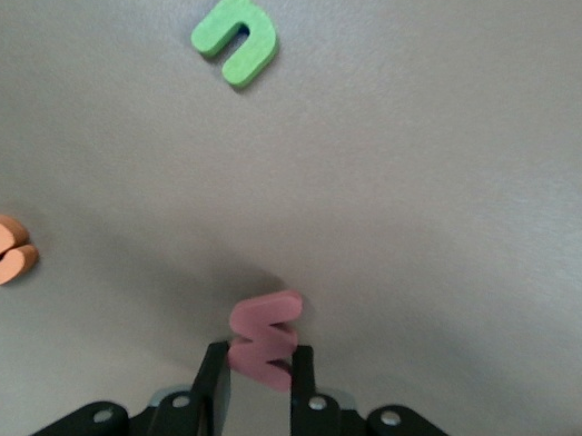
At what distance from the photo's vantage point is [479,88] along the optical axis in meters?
0.149

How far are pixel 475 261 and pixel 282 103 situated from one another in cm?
9.1

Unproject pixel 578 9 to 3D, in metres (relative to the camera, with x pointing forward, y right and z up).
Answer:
(0.143, 0.097, 0.070)

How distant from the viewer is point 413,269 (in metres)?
0.160

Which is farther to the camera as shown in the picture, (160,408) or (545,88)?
(545,88)

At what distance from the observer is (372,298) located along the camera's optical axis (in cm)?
16.2

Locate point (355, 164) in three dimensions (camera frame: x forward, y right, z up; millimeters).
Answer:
(154, 23, 19)

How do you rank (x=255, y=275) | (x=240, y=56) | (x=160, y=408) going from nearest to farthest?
(x=160, y=408), (x=240, y=56), (x=255, y=275)

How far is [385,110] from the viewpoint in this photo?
15.1 centimetres

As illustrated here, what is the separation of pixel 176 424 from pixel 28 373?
0.100m

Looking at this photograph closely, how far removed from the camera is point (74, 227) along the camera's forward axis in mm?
161

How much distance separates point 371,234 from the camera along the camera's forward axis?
0.158 metres

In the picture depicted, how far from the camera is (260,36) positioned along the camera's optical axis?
0.140 m

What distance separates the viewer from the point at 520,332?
0.534 ft

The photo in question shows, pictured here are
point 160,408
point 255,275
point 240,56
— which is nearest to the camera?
point 160,408

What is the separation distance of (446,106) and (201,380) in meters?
0.123

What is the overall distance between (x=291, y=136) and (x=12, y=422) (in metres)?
0.163

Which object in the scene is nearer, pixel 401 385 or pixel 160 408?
pixel 160 408

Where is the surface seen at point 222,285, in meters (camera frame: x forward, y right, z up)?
(0.164, -0.026, -0.026)

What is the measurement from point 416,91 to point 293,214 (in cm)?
6.1

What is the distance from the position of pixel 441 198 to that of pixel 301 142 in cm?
5.4

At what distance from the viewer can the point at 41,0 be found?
14.8cm
